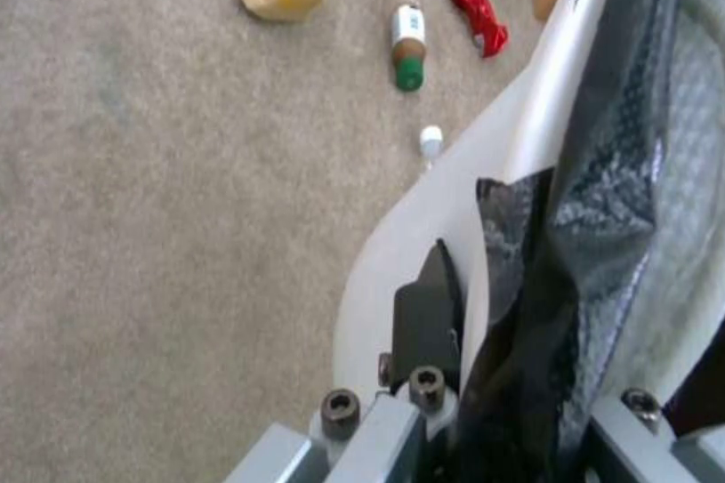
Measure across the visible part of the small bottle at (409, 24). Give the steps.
Real span ≈ 4.8 cm
Edge pixels: (391, 25), (423, 24)
Span in pixels = √((423 - 391)² + (25 - 24)²) = 32 px
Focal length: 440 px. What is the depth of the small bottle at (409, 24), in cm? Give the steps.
Distance = focal length × real span / span in pixels = 440 × 4.8 / 32 = 66.0 cm
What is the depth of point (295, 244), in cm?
49.8
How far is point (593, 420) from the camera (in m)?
0.086
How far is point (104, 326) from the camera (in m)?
0.366
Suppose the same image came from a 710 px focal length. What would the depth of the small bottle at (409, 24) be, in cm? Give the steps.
Distance = focal length × real span / span in pixels = 710 × 4.8 / 32 = 106.5 cm
